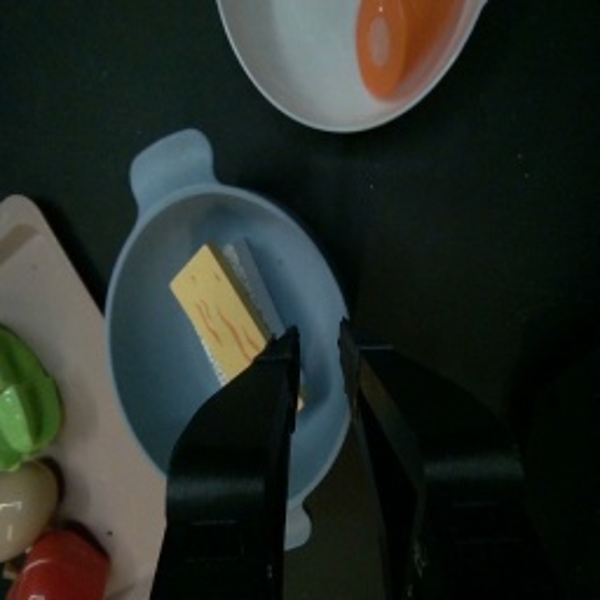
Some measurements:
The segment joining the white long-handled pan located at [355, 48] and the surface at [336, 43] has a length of 1.0 cm.
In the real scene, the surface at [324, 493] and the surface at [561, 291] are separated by 16.2 cm, point to point.
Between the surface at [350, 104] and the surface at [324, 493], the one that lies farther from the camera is the surface at [324, 493].
